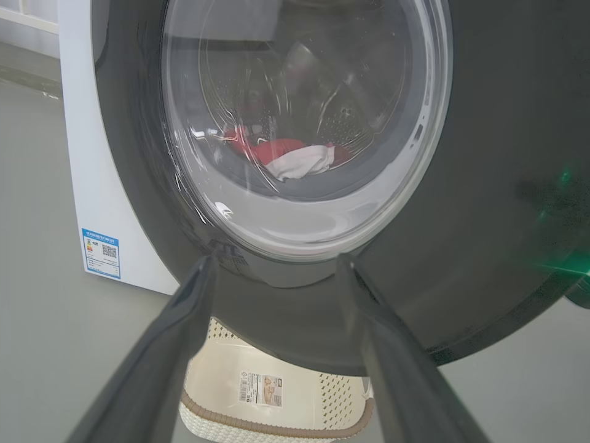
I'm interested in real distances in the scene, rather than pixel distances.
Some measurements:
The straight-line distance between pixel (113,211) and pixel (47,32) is 0.98 metres.
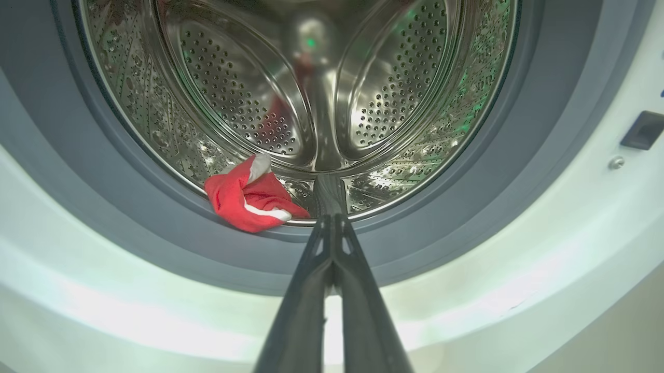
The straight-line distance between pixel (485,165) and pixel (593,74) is 0.08 metres.
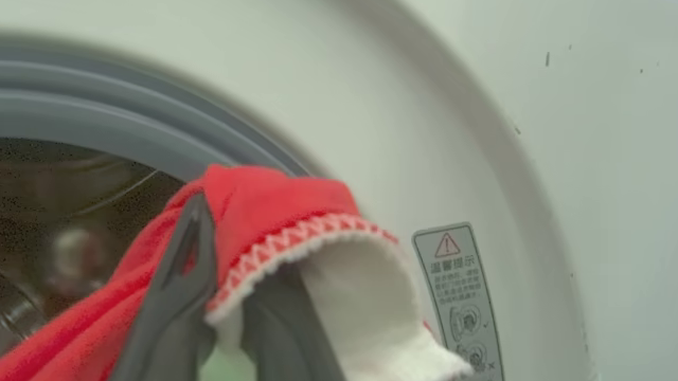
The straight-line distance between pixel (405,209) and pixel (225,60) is 0.09 metres.
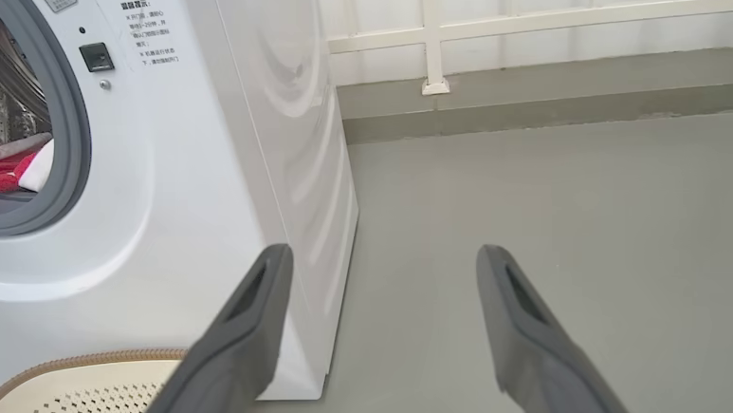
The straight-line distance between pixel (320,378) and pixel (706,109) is 1.03 metres.
